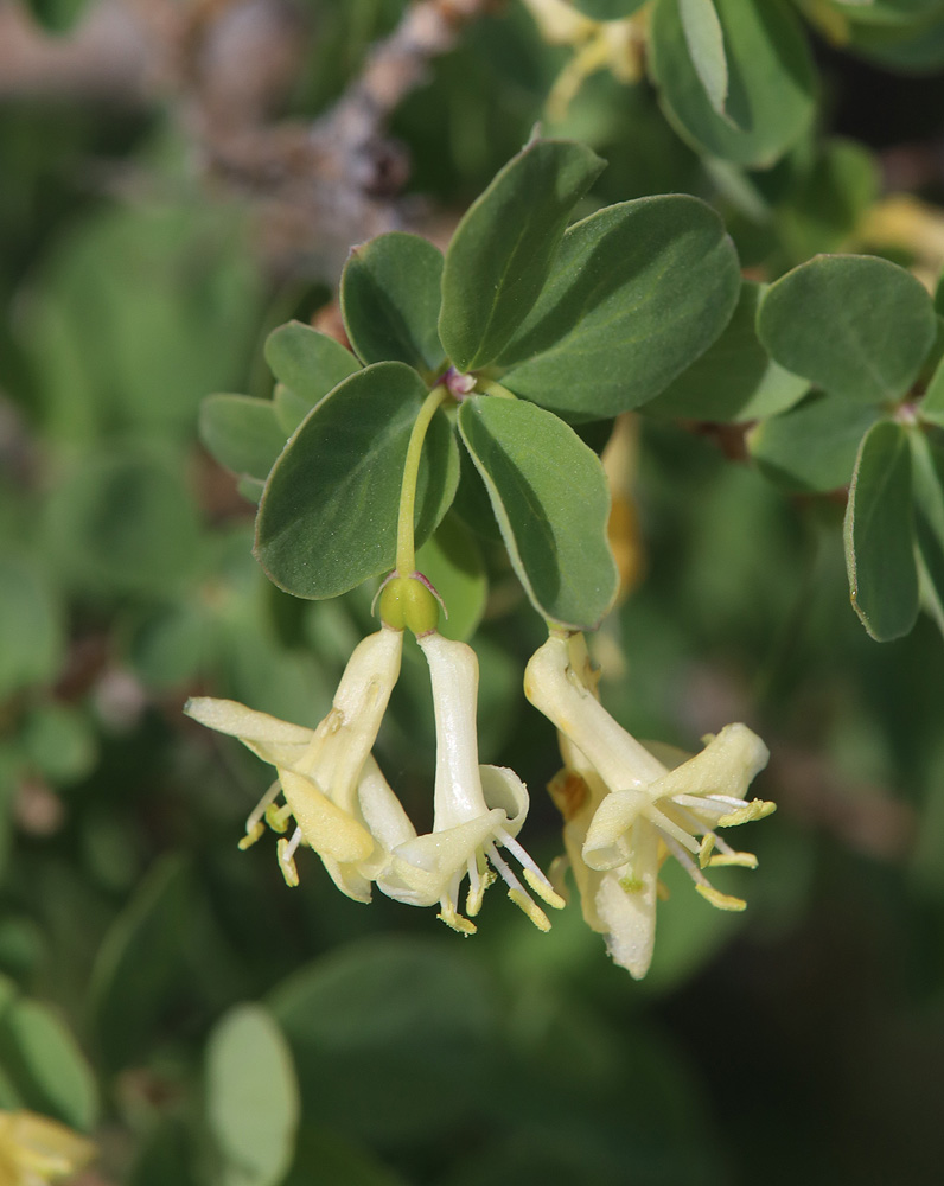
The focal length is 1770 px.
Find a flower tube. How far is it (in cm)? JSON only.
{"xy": [638, 803], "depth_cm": 8.1}
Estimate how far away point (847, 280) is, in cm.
8.8
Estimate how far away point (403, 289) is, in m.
0.09
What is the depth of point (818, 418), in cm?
9.6
